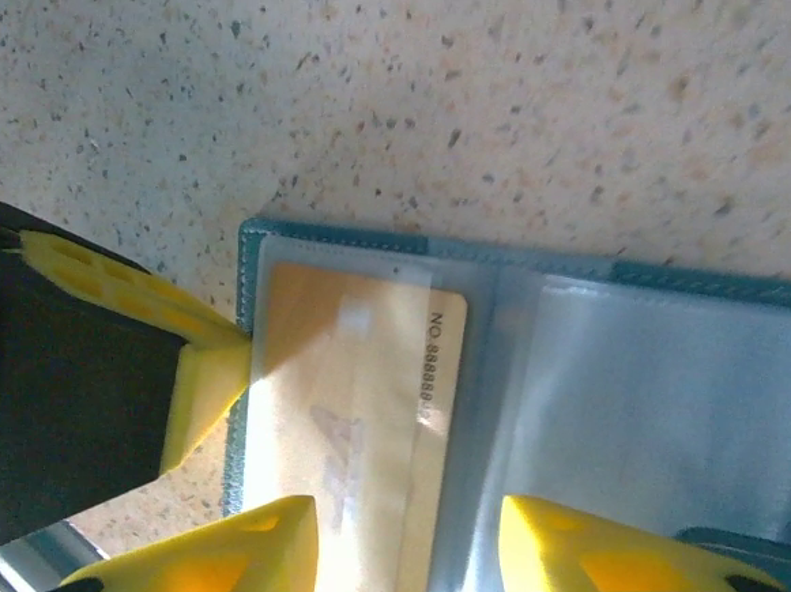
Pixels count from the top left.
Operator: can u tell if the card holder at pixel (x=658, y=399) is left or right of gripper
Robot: right
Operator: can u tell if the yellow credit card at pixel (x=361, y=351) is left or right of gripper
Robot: left
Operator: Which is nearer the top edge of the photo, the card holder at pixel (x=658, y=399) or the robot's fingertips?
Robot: the card holder at pixel (x=658, y=399)
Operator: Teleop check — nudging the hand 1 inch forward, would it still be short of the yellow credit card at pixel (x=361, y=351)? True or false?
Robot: true
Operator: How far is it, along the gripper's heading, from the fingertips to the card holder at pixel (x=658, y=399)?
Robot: 2.5 centimeters
